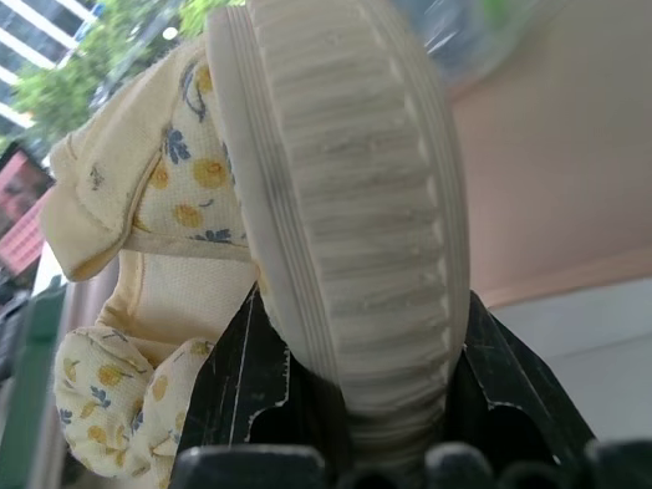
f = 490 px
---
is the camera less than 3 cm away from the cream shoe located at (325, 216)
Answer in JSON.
{"estimate": false}
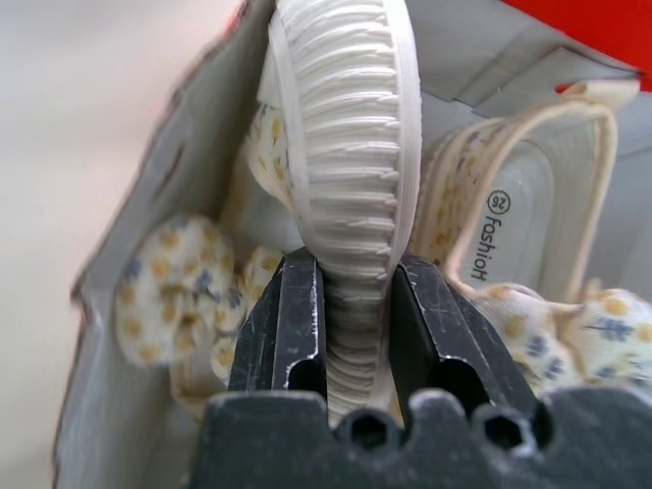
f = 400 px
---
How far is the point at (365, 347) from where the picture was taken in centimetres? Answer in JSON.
{"estimate_cm": 8.5}
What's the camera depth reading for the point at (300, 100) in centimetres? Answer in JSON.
{"estimate_cm": 7.5}
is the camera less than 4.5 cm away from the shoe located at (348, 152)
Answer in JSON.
{"estimate": false}
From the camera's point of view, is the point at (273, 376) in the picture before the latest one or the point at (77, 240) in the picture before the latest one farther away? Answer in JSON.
{"estimate": "point at (77, 240) in the picture before the latest one"}
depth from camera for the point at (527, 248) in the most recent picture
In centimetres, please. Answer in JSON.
{"estimate_cm": 13.4}
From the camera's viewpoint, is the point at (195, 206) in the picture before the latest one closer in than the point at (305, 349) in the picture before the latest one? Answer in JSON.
{"estimate": false}
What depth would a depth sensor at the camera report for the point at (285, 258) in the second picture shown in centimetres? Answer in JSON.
{"estimate_cm": 8.1}
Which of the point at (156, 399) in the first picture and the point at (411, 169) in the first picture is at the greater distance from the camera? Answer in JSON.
{"estimate": "point at (156, 399) in the first picture"}
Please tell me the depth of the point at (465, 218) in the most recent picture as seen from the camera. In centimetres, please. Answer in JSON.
{"estimate_cm": 10.8}
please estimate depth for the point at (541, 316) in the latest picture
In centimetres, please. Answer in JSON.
{"estimate_cm": 9.6}
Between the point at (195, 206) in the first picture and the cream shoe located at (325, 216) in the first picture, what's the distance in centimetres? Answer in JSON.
{"estimate_cm": 3.7}
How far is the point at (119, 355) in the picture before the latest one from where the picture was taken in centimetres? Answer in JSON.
{"estimate_cm": 12.1}
